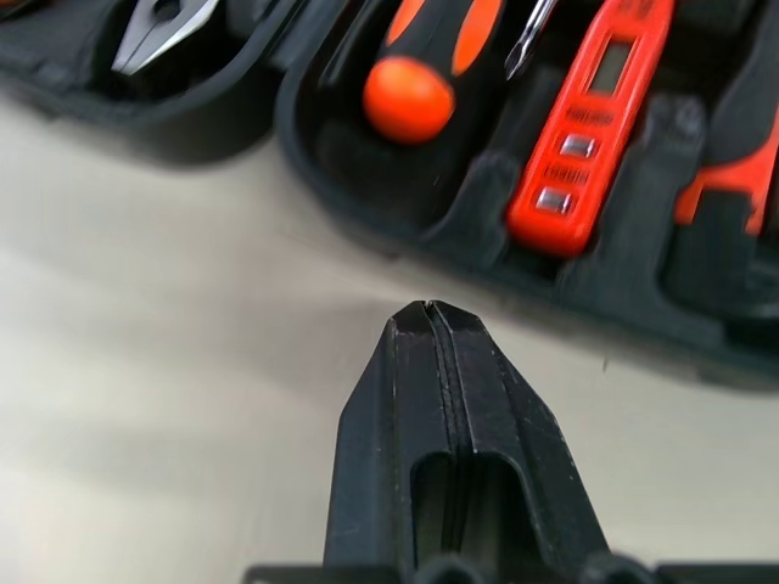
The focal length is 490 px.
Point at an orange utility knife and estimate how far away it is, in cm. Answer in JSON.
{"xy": [555, 207], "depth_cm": 9.7}
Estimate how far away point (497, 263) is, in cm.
9.7
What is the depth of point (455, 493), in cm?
6.1
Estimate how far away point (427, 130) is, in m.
0.105
